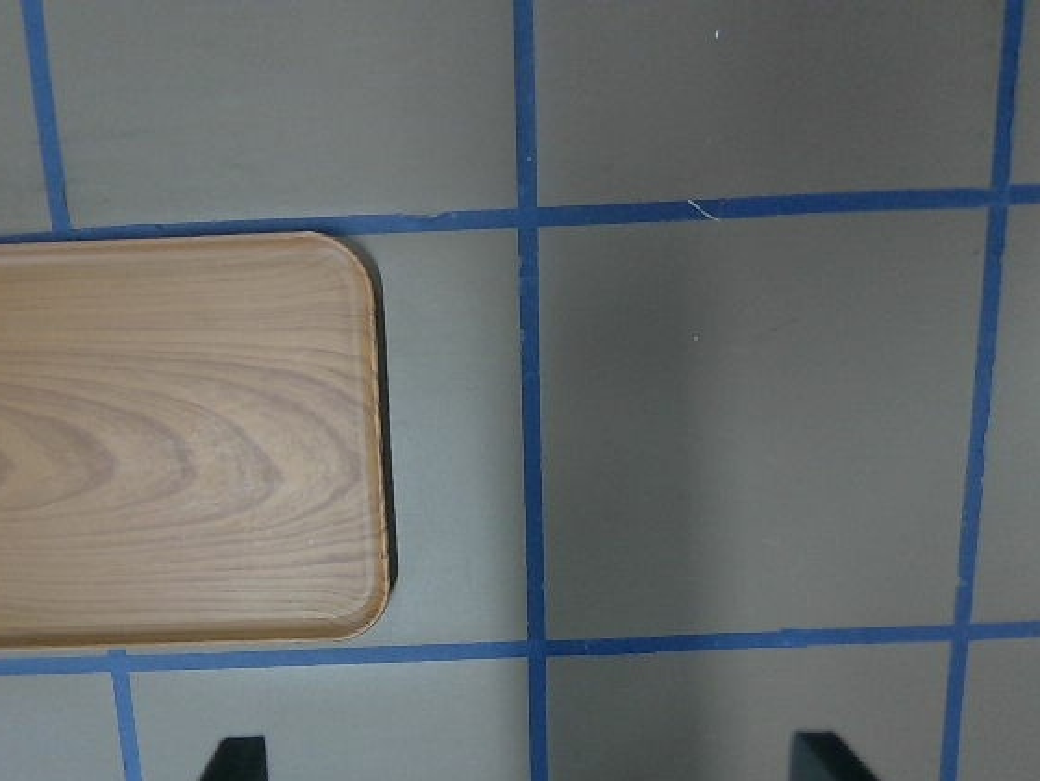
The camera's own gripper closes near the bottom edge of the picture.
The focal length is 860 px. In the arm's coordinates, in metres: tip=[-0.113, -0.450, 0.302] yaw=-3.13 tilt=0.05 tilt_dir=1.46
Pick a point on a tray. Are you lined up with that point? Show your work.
Tray: at (124, 435)
Going straight down, the gripper lands at: (486, 458)
Error right in the image ~ -0.198 m
Error up in the image ~ 0.016 m
Image right, in the arm's axes = (cos(yaw), sin(yaw)) = (cos(-3.13), sin(-3.13)) = (-1.000, -0.012)
Image up, in the arm's axes = (-sin(yaw), cos(yaw)) = (0.012, -1.000)
Move = error right * image right + error up * image up = -0.198 * (-1.000, -0.012) + 0.016 * (0.012, -1.000) = (0.198, -0.014) m
Goal = tip + move = (-0.113, -0.450) + (0.198, -0.014) = (0.085, -0.464) m
Length of the move = sqrt(0.198**2 + (-0.014)**2) = 0.198 m
Lined up (within 0.02 m)? 0.198 >= 0.02, so no
